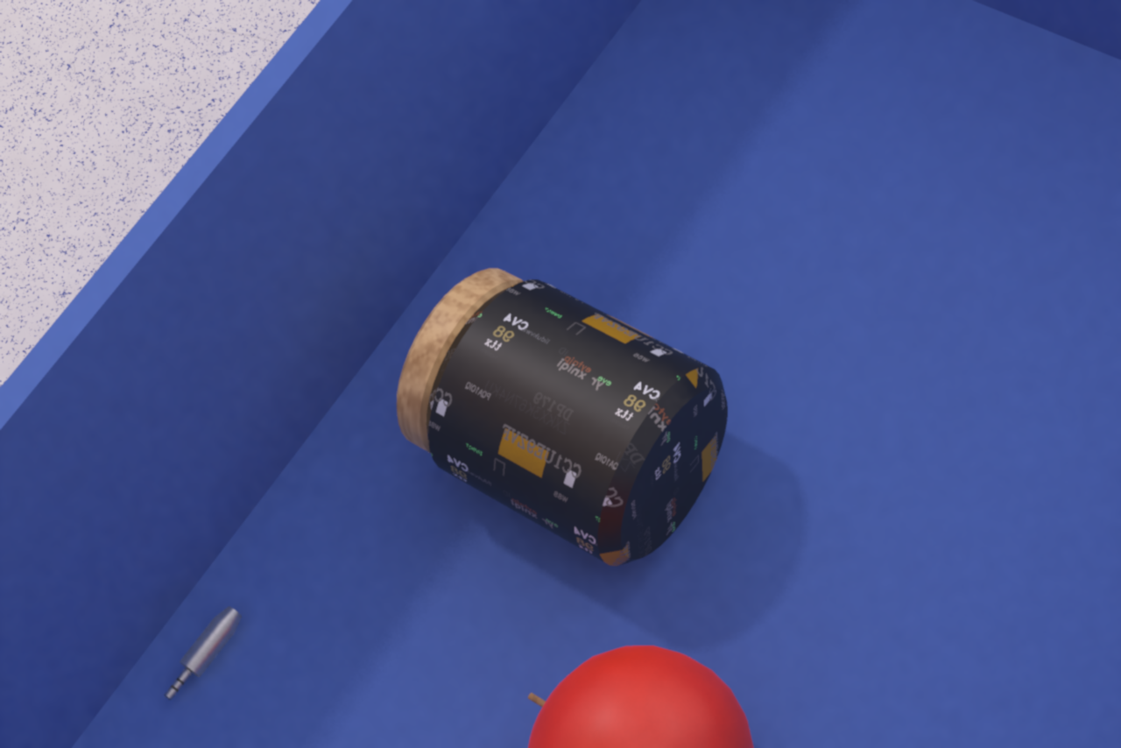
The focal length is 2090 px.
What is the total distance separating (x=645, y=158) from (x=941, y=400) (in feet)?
0.570

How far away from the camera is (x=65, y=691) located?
80.1cm

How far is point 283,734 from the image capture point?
2.652ft

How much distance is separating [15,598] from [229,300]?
0.132 metres

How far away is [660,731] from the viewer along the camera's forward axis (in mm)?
697

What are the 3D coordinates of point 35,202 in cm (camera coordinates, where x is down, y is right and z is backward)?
(-7.8, -24.1, -95.8)

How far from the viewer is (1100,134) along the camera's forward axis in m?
0.866

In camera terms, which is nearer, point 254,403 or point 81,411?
point 81,411

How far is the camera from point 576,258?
885 mm

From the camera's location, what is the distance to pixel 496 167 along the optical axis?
90.1 centimetres

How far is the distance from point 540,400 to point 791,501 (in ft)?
0.384

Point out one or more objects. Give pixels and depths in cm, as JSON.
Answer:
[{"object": "jar", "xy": [562, 413], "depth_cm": 75.8}]

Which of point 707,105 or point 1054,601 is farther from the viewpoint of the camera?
point 707,105

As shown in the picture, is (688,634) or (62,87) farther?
(62,87)

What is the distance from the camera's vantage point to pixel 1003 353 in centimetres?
82.7

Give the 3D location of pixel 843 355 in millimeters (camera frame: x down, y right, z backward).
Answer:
(-8, 114, -840)

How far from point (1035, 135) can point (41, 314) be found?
0.438 meters

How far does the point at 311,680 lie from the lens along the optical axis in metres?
0.817
